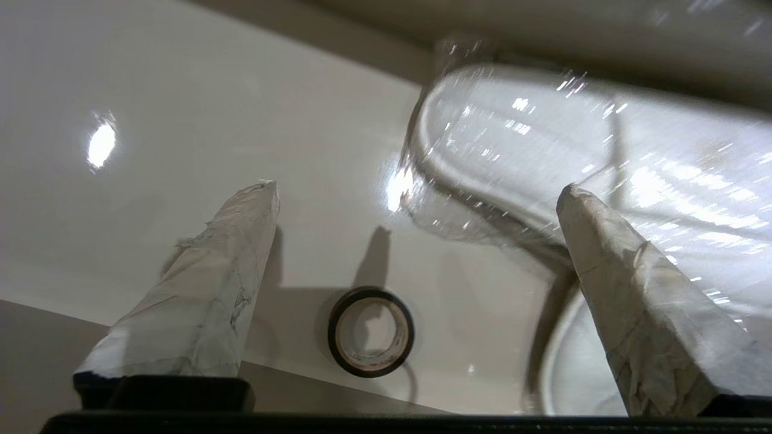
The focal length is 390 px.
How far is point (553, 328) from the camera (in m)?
0.31
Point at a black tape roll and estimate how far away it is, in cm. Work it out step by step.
Position in the image: (371, 366)
Endpoints: (350, 372), (390, 293)
Size in the image = √((390 − 350)² + (372 − 293)²) = 89 px
True size ≈ 6.3 cm
Depth = focal length × true size ÷ size in the image = 390 × 6.3 ÷ 89 = 27.6 cm
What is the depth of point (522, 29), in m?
0.23
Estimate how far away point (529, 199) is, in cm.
25.1
